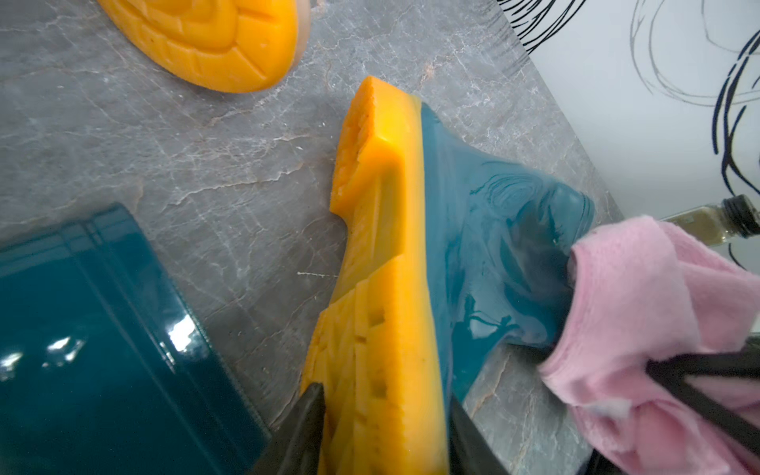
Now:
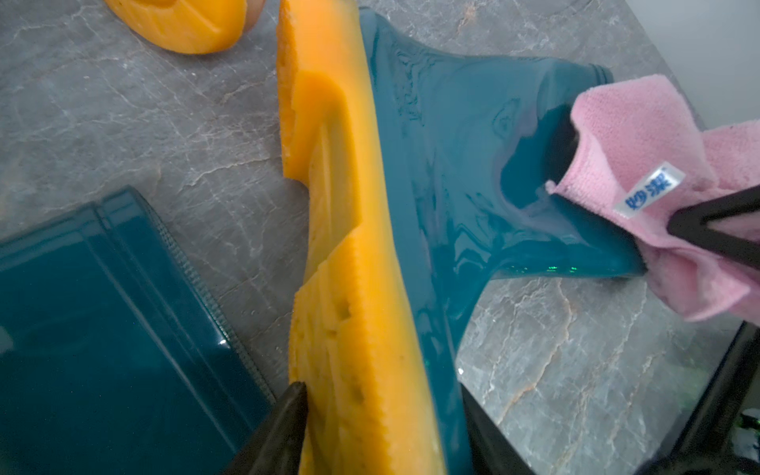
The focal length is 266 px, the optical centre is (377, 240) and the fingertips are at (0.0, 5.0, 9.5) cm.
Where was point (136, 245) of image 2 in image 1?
[130, 262]
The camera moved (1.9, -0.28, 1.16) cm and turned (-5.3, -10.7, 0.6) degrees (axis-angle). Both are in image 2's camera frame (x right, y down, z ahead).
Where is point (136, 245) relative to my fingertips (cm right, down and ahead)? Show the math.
In image 1: (130, 262)
Lens distortion: small
With the camera's turn undone = (130, 262) rotated by (5.3, 10.7, -0.6) degrees = (210, 238)
Disparity in x = 210 - 136 = 74 px
Pixels from centre = 210 - 377 = -167 px
Depth = (focal length * move right - pixels from centre * move ahead) / disparity = (266 * 1.9 - (-167) * 1.16) / 74 = (505.4 - (-193.72)) / 74 = 699.12 / 74 = 9.4 cm
Right of the camera = (x - centre x) * depth / focal length = (136 - 377) * 9.4 / 266 = -8.5 cm
Down from the camera = (y - centre y) * depth / focal length = (245 - 240) * 9.4 / 266 = 0.2 cm
Offset = (right, down, depth) - fingertips = (-8.5, 0.2, 9.4) - (0.0, 5.0, 9.5) = (-8.5, -4.8, -0.1) cm
Between the fingers? no
